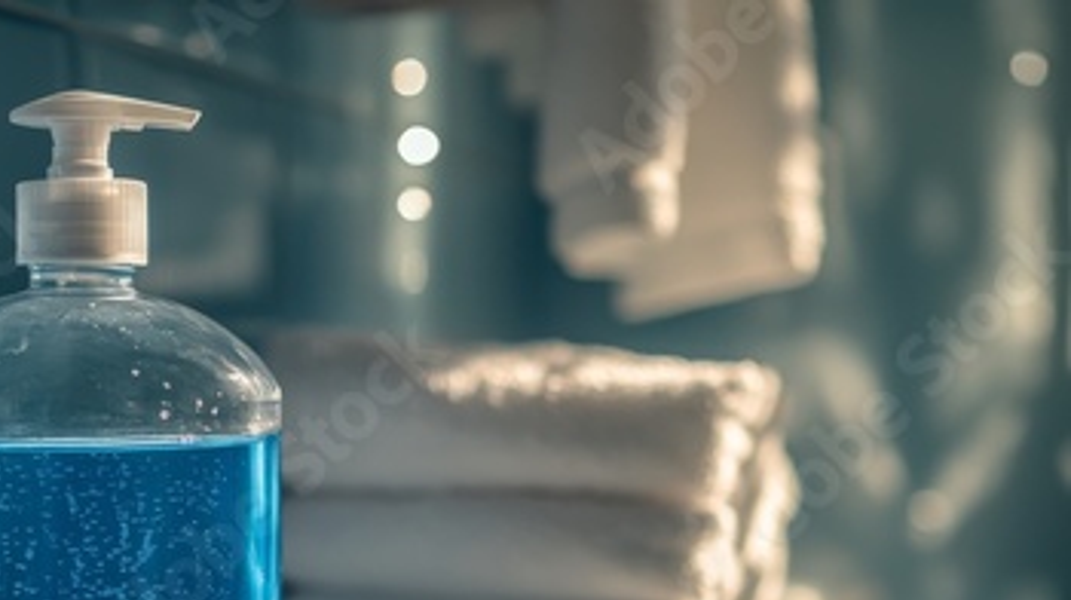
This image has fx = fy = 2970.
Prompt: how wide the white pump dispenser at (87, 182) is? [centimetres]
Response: Approximately 4.1 centimetres.

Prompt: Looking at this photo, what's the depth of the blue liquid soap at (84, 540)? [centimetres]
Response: That's 70.0 centimetres.

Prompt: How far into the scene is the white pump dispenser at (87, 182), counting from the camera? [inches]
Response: About 27.8 inches.

